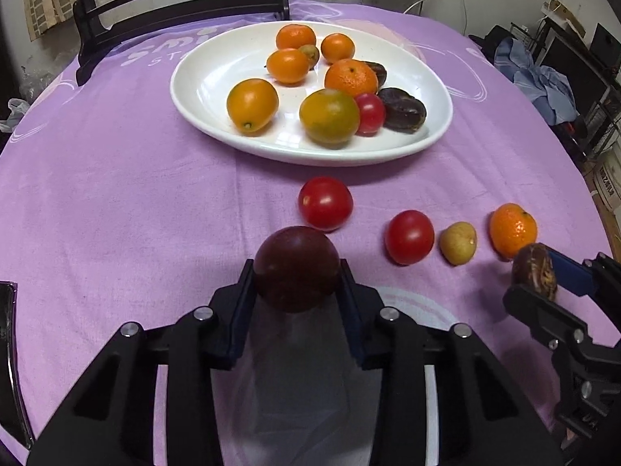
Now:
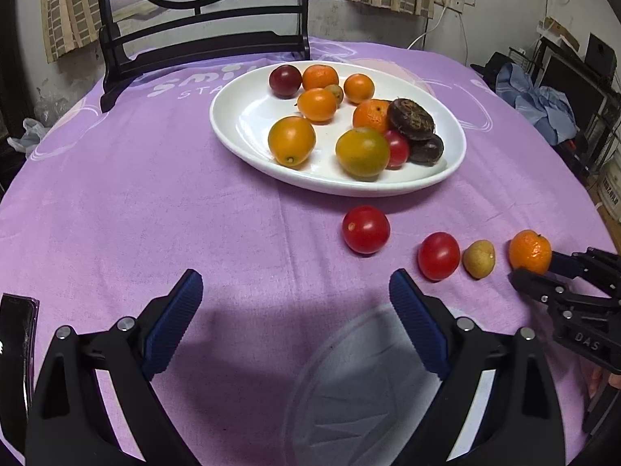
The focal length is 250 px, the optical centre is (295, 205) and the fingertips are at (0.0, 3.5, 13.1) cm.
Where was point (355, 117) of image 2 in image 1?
[327, 78]
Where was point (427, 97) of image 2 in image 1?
[414, 60]
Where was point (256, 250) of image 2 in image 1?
[207, 225]
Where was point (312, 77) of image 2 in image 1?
[286, 37]
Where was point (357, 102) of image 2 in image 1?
[333, 62]
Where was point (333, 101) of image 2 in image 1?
[305, 61]
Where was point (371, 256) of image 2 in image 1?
[331, 233]
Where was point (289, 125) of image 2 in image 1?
[247, 89]
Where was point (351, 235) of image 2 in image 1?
[306, 209]
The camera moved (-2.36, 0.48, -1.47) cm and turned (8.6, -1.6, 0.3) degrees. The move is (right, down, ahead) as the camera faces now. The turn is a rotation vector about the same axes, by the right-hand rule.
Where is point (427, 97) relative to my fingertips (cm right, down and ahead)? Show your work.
Same point in image 1: (414, 60)
Lens distortion: too large to triangulate
Estimated depth ≈ 25.5 cm
Right of the camera ≈ 16.2 cm
Down from the camera ≈ -13.3 cm
Offset = (right, down, depth) - fingertips = (16.2, -13.3, 25.5) - (0.0, 3.5, 13.1) = (16.2, -16.8, 12.4) cm
Between the fingers? no
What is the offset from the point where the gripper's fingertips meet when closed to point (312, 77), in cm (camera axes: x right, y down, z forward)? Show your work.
Same point in image 1: (286, 37)
Lens distortion: too large to triangulate
Estimated depth ≈ 26.4 cm
Right of the camera ≈ 2.1 cm
Down from the camera ≈ -14.8 cm
Offset = (right, down, depth) - fingertips = (2.1, -14.8, 26.4) - (0.0, 3.5, 13.1) = (2.1, -18.3, 13.3) cm
Between the fingers? no
